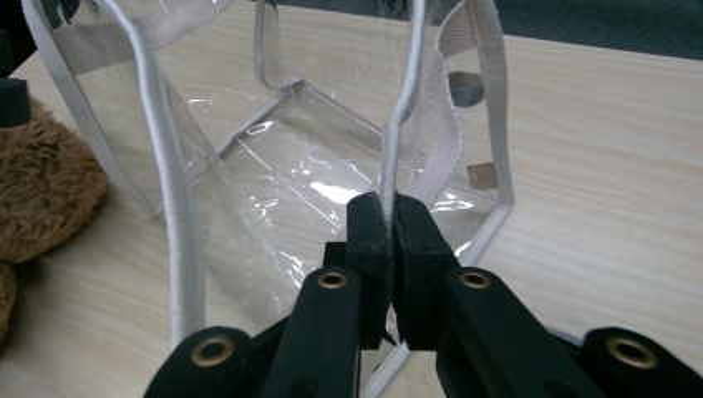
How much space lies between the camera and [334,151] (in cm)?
33.8

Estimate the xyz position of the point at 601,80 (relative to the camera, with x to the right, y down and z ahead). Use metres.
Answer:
(0.234, -0.111, 0.334)

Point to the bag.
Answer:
[184,236]

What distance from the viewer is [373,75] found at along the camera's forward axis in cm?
37.9

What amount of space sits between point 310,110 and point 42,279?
0.28m

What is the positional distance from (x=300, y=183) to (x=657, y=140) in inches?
11.92

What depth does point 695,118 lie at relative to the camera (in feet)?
0.99

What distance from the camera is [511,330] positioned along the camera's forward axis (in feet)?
0.20

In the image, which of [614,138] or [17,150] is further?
[614,138]

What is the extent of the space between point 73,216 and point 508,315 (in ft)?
1.12

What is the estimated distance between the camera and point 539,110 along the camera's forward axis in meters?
0.33

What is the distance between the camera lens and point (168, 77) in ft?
1.38

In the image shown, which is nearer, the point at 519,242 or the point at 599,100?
the point at 519,242

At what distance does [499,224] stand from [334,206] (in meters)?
0.13

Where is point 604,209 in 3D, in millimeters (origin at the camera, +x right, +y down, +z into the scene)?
(195, 9, 275)

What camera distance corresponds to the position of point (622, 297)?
244 mm

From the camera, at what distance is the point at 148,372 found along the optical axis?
0.863 ft
